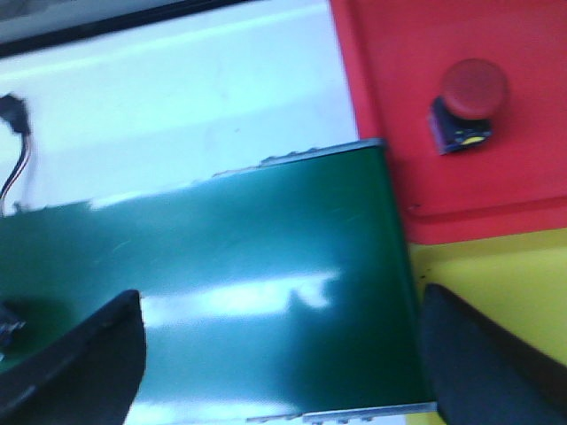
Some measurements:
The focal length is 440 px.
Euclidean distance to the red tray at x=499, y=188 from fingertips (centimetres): 25.7
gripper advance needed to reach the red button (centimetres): 17.1
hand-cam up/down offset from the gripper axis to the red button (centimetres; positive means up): 4.5
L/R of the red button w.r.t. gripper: right
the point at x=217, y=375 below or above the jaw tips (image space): below
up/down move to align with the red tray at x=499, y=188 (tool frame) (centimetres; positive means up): -3.1
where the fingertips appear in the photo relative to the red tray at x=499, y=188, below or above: below
